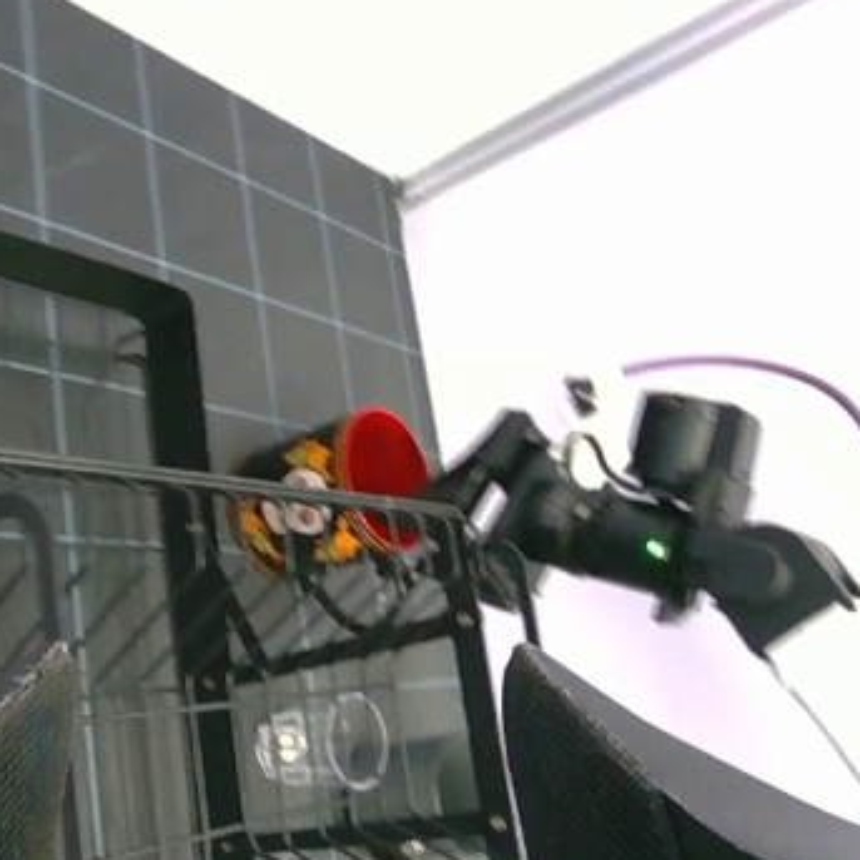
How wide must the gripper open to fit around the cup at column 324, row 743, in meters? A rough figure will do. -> 0.07
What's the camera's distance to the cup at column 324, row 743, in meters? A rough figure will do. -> 0.73
